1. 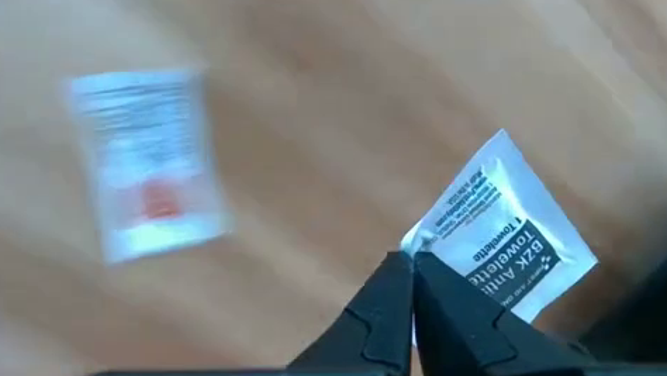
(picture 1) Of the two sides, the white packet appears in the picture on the left.
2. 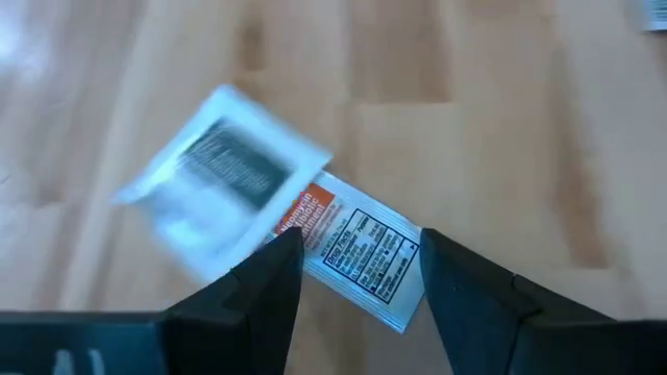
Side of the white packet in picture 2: left.
